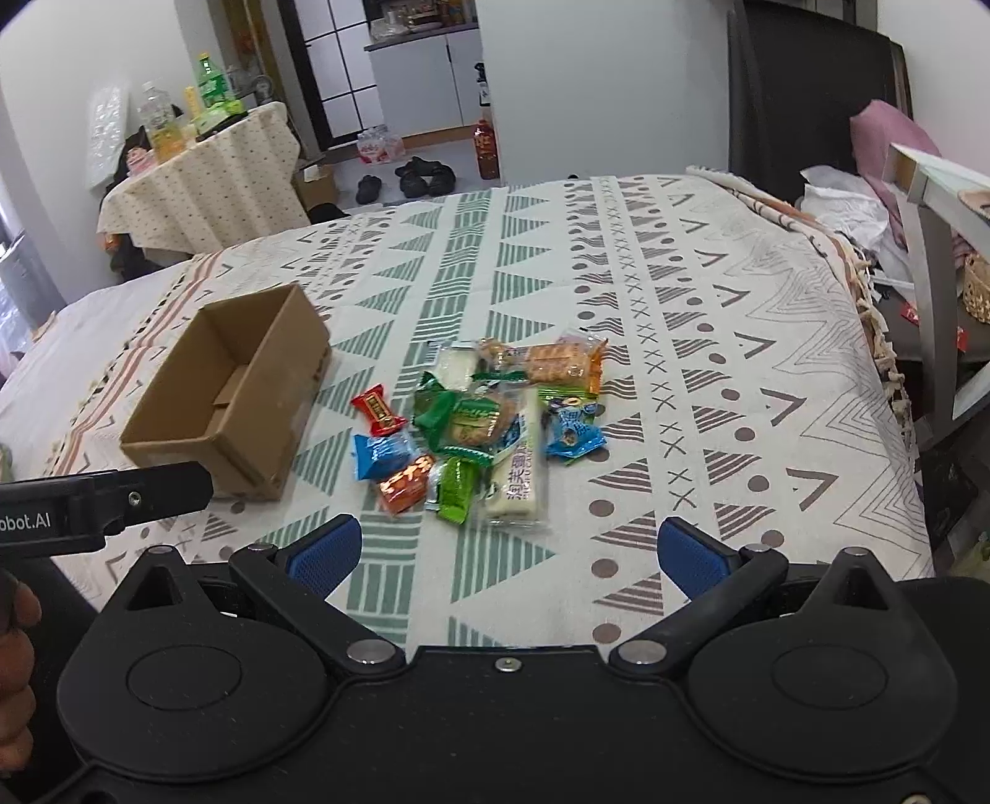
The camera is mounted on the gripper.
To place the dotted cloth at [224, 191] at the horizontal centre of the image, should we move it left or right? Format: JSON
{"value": "right"}
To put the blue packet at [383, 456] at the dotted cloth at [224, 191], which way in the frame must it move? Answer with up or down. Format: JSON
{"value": "up"}
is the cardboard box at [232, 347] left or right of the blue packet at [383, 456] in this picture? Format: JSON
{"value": "left"}
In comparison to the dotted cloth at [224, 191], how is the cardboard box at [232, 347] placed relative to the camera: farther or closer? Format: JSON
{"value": "closer"}
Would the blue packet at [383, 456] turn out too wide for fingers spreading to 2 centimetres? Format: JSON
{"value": true}
